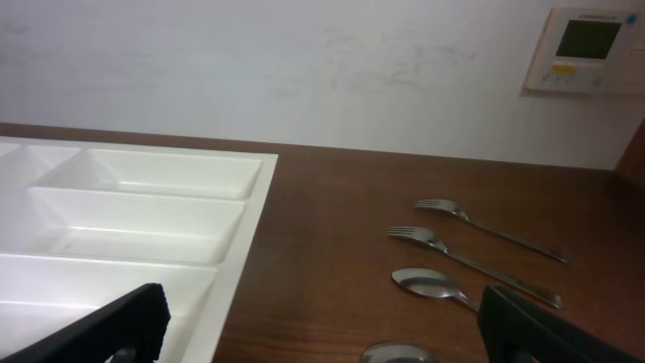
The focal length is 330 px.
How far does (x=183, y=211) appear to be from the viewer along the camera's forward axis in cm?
36.1

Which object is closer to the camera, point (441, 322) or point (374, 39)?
point (441, 322)

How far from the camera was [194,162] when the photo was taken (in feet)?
1.465

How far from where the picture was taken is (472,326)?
0.291 m

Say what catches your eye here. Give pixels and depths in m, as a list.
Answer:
- wall panel [584, 49]: 0.520 m

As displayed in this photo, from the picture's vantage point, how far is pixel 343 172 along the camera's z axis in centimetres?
53.6

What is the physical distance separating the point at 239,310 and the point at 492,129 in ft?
1.768

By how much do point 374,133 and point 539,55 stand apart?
0.964 feet

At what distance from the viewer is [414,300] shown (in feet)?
1.024

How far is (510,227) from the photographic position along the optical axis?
430 millimetres

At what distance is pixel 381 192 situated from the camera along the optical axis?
1.598 feet

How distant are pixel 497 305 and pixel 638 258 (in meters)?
0.459

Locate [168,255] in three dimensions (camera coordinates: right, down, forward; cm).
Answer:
(-16.0, 8.0, 34.5)

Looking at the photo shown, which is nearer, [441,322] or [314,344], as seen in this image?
[314,344]

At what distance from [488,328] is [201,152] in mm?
426

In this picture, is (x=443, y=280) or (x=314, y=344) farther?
(x=443, y=280)

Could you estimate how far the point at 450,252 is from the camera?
14.78 inches

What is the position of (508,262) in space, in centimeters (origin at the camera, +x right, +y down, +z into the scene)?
(21.4, 9.3, 36.9)
